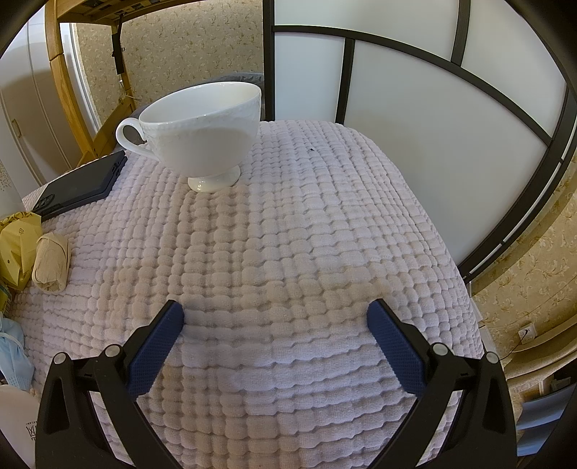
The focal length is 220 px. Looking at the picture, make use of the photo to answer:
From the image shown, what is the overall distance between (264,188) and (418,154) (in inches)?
15.08

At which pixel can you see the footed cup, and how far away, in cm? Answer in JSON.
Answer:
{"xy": [202, 131], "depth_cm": 11.1}

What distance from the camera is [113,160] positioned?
18.2 cm

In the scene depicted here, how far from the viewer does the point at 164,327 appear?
8.5 centimetres

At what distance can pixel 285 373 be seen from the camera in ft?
0.30

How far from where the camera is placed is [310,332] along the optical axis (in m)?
0.10

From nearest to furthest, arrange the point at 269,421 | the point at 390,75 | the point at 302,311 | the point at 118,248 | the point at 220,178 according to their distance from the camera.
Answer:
the point at 269,421 < the point at 302,311 < the point at 118,248 < the point at 220,178 < the point at 390,75

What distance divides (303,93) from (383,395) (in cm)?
60.0

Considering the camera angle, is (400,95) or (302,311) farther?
(400,95)

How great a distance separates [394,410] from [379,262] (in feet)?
0.29

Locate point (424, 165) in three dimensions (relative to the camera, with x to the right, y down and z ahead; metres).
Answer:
(0.299, -0.160, 0.365)

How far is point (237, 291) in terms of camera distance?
0.12 meters

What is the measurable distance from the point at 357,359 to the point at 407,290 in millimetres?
52

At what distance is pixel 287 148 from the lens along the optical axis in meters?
0.20

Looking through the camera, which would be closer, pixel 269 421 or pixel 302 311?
pixel 269 421

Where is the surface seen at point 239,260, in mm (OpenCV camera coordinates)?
(-23, 10, 127)

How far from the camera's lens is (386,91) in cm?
32.5

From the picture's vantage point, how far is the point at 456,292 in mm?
112

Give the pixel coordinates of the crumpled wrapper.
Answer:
(51, 261)
